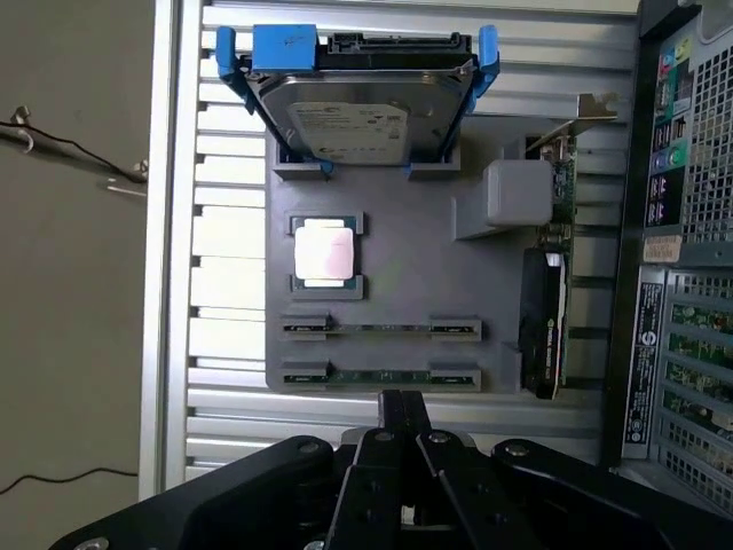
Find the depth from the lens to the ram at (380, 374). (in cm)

33.5

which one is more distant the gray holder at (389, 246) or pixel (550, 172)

gray holder at (389, 246)

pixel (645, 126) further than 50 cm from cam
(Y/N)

N.

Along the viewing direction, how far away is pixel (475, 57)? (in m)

0.187

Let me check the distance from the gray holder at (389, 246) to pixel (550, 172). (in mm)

156

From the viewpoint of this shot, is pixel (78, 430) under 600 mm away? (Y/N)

N.

